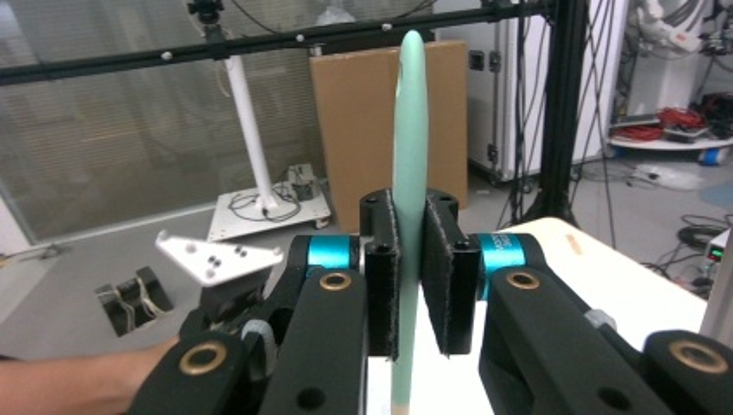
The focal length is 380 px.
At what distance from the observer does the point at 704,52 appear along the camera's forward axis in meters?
2.42

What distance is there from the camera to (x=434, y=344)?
0.46m

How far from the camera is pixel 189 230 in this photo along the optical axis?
2251 mm

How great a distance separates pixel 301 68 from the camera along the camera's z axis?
2.34m

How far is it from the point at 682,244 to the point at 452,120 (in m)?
1.19

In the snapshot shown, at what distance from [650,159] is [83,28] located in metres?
3.52

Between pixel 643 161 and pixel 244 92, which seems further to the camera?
pixel 643 161

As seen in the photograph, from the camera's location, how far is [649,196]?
2102 millimetres

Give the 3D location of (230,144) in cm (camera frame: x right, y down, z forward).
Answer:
(-87.1, -40.3, 241.6)

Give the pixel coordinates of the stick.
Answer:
(410, 130)

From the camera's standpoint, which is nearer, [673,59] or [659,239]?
[659,239]

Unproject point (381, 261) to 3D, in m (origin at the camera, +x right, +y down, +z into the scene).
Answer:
(0.003, 0.011, 0.078)

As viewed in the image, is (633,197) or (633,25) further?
(633,25)

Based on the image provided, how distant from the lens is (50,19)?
1931 millimetres

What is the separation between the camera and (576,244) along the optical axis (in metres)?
0.62

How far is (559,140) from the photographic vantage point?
4.378 feet

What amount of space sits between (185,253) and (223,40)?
86.6cm

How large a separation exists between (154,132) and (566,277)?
2.39 meters
